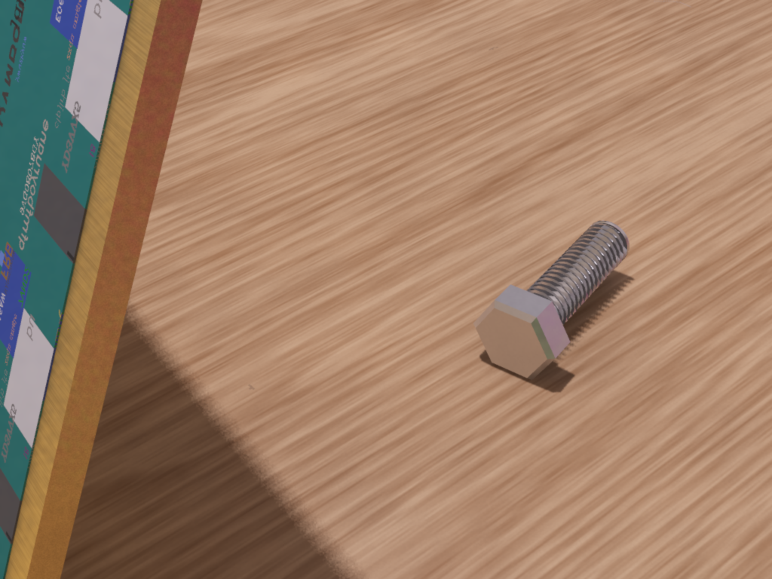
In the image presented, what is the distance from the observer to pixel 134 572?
0.32 m

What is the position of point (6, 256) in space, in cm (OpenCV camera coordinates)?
(-8.1, -0.7, 26.3)

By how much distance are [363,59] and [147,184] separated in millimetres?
323

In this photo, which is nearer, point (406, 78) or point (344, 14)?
point (406, 78)

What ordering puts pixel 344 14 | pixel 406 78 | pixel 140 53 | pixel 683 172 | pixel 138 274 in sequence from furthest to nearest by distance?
pixel 344 14 > pixel 406 78 > pixel 683 172 > pixel 138 274 > pixel 140 53

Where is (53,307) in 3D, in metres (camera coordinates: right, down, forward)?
(-0.066, 0.004, 0.246)

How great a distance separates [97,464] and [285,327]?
0.08 metres

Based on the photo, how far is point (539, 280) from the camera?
0.39m

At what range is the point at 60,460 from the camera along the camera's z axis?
251 mm

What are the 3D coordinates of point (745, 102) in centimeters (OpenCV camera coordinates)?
(14.7, -7.7, 50.4)

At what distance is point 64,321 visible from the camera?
0.24 metres

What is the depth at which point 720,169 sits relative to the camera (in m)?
0.47

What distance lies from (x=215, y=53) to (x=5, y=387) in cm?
30.7

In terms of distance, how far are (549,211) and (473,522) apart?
15.0 centimetres

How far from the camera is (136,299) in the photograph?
41.1 centimetres

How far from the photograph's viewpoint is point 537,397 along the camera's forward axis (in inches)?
14.58

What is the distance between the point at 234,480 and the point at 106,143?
5.69 inches

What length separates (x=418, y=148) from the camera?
1.578 feet

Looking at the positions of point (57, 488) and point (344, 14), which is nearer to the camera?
point (57, 488)

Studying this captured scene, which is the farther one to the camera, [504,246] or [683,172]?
[683,172]

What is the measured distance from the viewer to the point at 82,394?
0.24m

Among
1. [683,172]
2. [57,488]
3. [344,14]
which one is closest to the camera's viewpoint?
[57,488]
